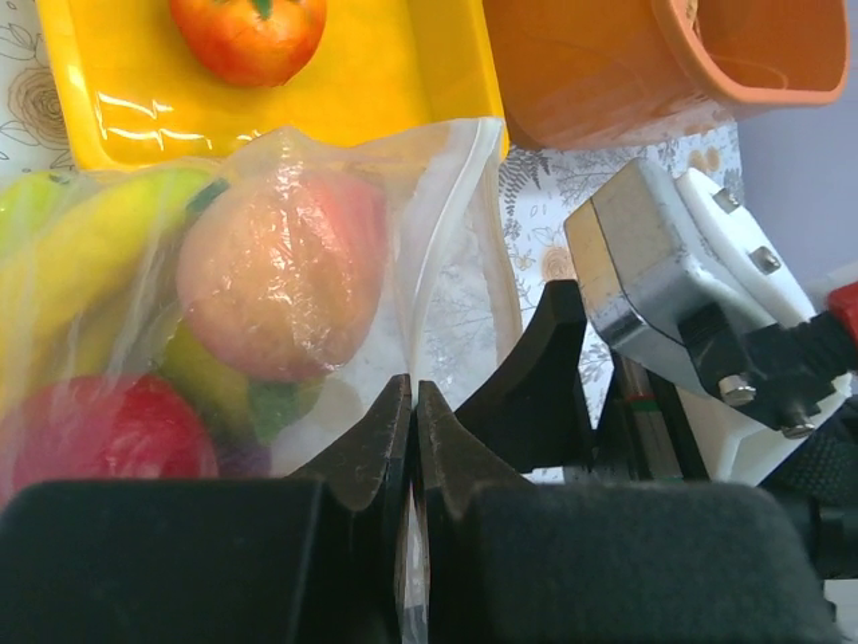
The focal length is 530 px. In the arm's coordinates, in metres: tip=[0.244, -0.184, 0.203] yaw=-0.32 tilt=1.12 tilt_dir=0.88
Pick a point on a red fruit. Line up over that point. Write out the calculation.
Red fruit: at (90, 425)
Spot straight below the gripper: (343, 389)
Gap right in the picture ≈ -0.070 m
Gap up in the picture ≈ -0.014 m
Picture right, in the arm's axes = (cos(yaw), sin(yaw)) = (cos(-0.32), sin(-0.32)) = (0.949, -0.315)
Picture up, in the arm's axes = (-sin(yaw), cos(yaw)) = (0.315, 0.949)
Move = gap right · picture right + gap up · picture up = -0.070 · (0.949, -0.315) + (-0.014) · (0.315, 0.949) = (-0.071, 0.009) m
Target = tip + move = (0.244, -0.184) + (-0.071, 0.009) = (0.173, -0.175) m
Distance to move = √((-0.071)² + 0.009²) = 0.072 m
Lined up before moving (within 0.02 m)? 0.072 ≥ 0.02, so no
